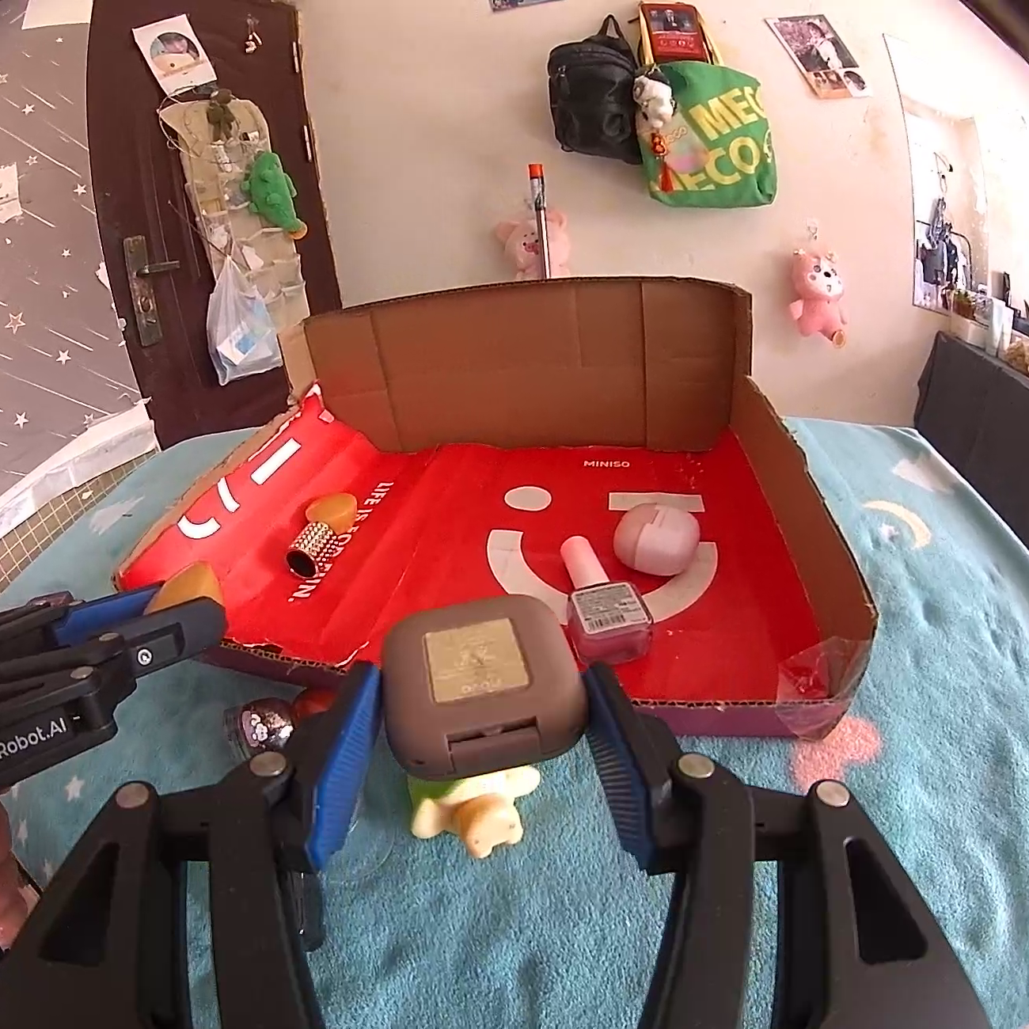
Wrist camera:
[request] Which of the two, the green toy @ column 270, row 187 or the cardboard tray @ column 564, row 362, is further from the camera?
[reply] the green toy
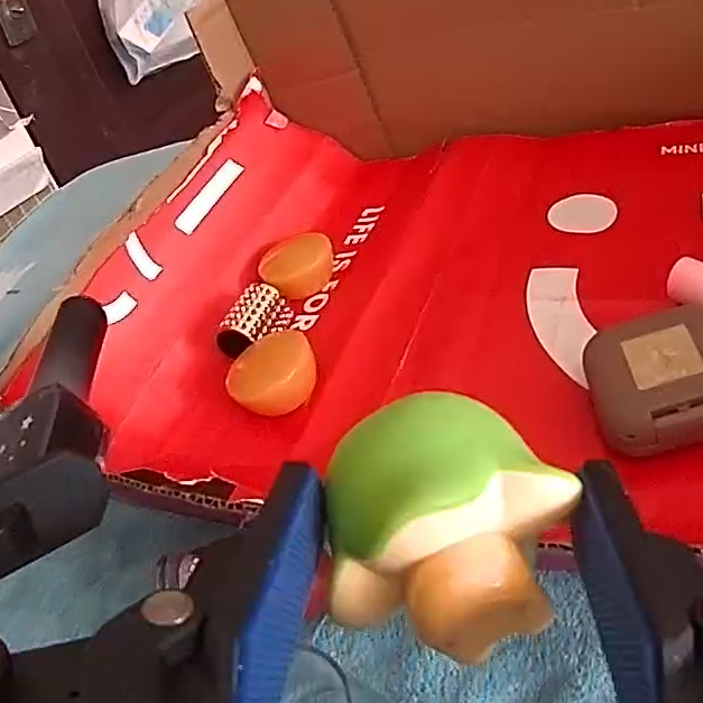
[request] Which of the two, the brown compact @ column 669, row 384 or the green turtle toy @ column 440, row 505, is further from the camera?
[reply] the brown compact
